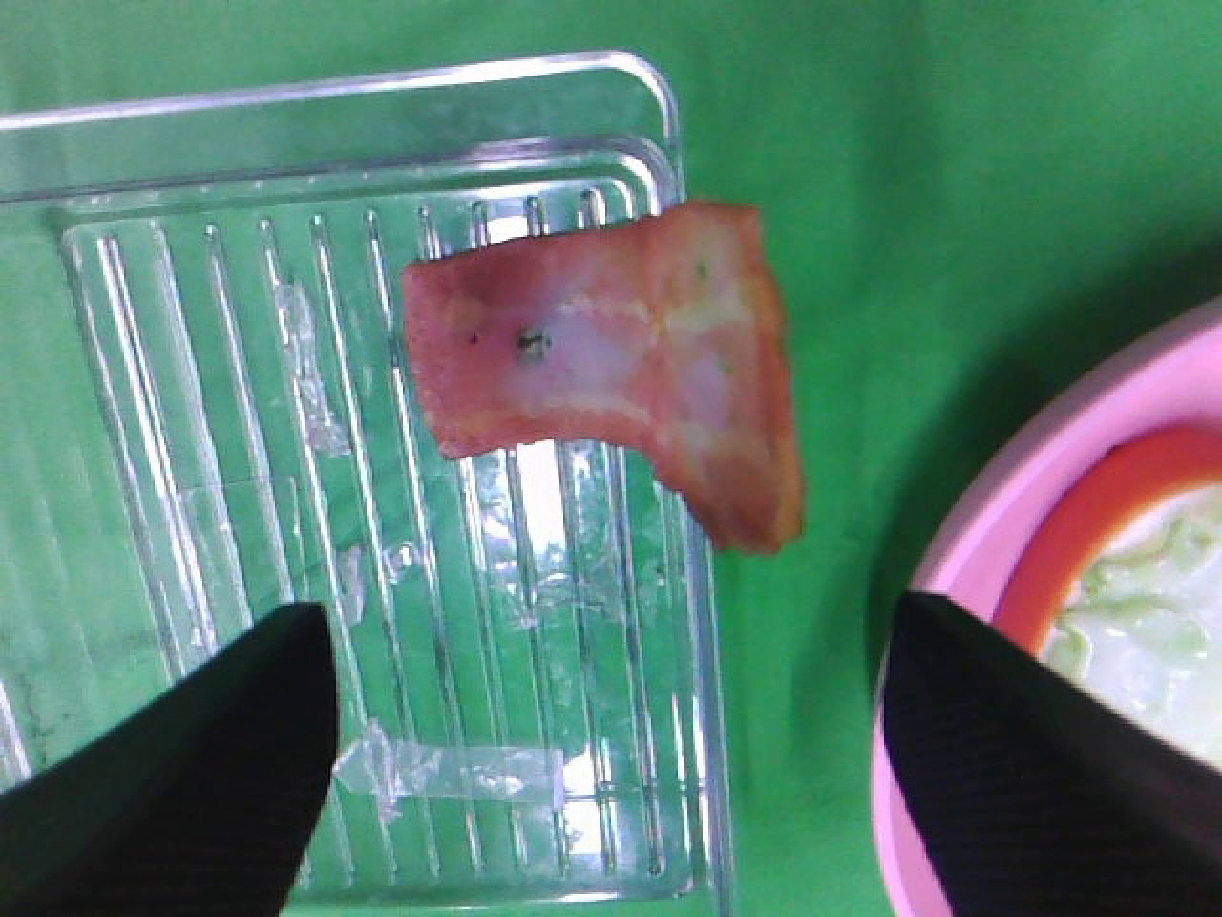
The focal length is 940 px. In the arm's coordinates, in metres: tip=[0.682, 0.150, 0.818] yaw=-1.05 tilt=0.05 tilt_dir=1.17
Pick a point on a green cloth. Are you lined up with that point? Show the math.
Green cloth: pixel (986, 180)
Where the gripper would land: (611, 444)
Error right in the image ≈ 0.072 m
Error up in the image ≈ 0.055 m
Image right, in the arm's axes = (cos(yaw), sin(yaw)) = (cos(-1.05), sin(-1.05)) = (0.498, -0.867)
Image up, in the arm's axes = (-sin(yaw), cos(yaw)) = (0.867, 0.498)
Move = error right × image right + error up × image up = 0.072 × (0.498, -0.867) + 0.055 × (0.867, 0.498) = (0.084, -0.035) m
Goal = tip + move = (0.682, 0.150) + (0.084, -0.035) = (0.766, 0.115) m
Distance to move = √(0.084² + (-0.035)²) = 0.091 m
Lined up (within 0.02 m)? 0.091 ≥ 0.02, so no
